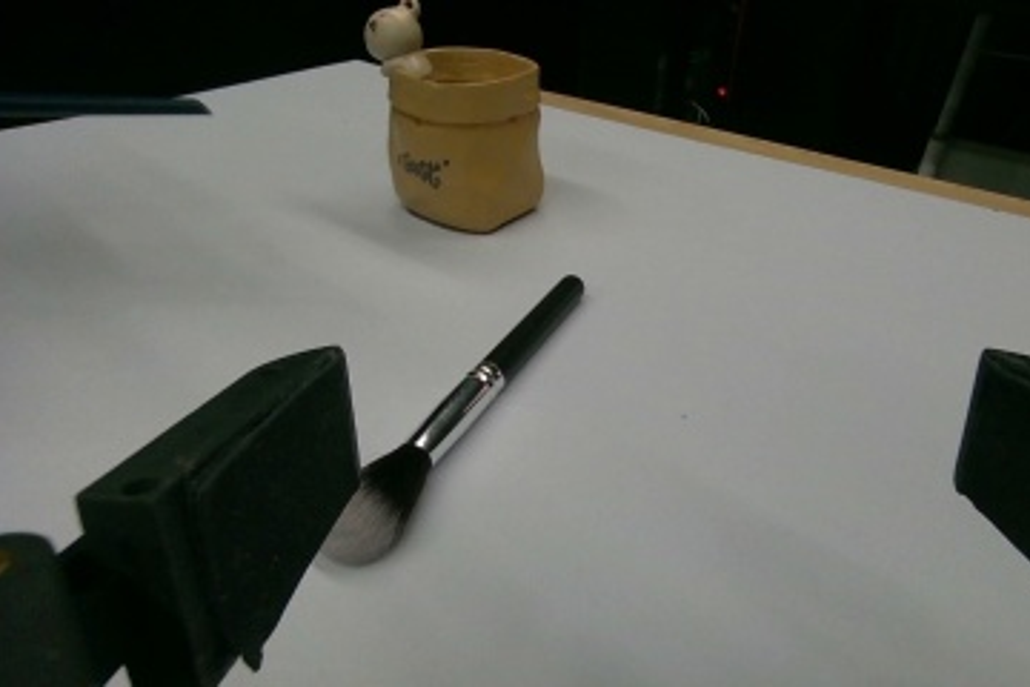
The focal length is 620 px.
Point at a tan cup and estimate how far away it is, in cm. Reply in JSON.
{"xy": [464, 110], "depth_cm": 29.1}
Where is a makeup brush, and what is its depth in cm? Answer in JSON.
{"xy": [367, 530], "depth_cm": 16.4}
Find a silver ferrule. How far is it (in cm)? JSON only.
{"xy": [482, 387], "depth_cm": 21.4}
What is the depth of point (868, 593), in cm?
16.5
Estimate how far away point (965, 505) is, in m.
0.189
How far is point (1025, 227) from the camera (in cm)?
35.7
